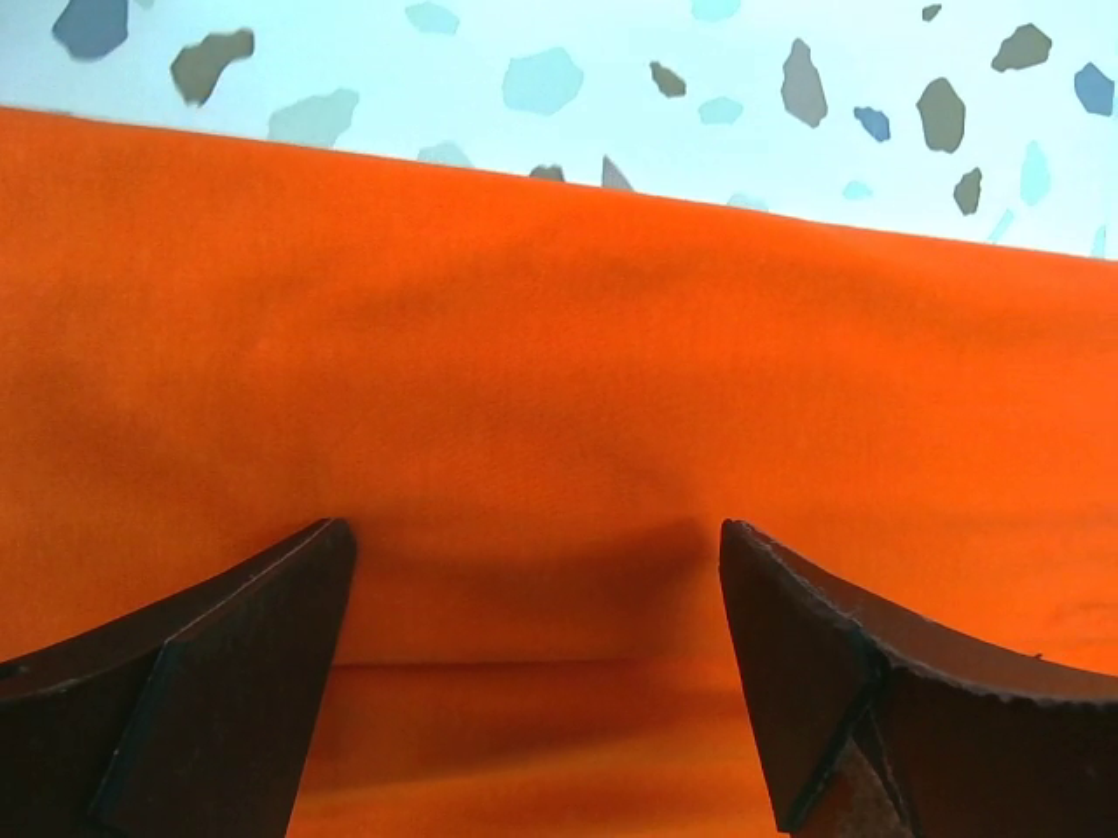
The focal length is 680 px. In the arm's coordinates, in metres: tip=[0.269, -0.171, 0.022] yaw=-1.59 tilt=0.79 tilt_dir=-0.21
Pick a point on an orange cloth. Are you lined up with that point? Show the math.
Orange cloth: at (533, 379)
Spot straight below the gripper: (527, 528)
Error right in the picture ≈ 0.001 m
Error up in the picture ≈ 0.034 m
Picture right, in the arm's axes = (cos(yaw), sin(yaw)) = (cos(-1.59), sin(-1.59)) = (-0.019, -1.000)
Picture up, in the arm's axes = (-sin(yaw), cos(yaw)) = (1.000, -0.019)
Move = error right × picture right + error up × picture up = 0.001 × (-0.019, -1.000) + 0.034 × (1.000, -0.019) = (0.034, -0.002) m
Goal = tip + move = (0.269, -0.171) + (0.034, -0.002) = (0.303, -0.173) m
Distance to move = √(0.034² + (-0.002)²) = 0.034 m
Lined up (within 0.02 m)? 0.034 ≥ 0.02, so no
